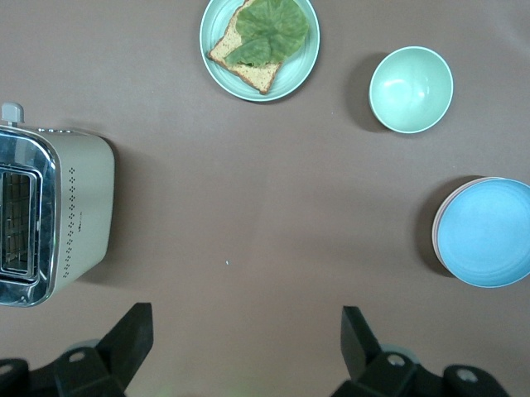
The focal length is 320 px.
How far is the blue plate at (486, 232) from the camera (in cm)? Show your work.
Real size: about 20.5 cm
Edges: (480, 178), (480, 287)
Size in pixels = 287 - 178 = 109 px
Depth = focal length * real size / size in pixels = 320 * 20.5 / 109 = 60.2 cm
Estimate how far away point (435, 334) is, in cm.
64.2
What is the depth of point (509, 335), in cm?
64.0
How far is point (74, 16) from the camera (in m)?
0.542
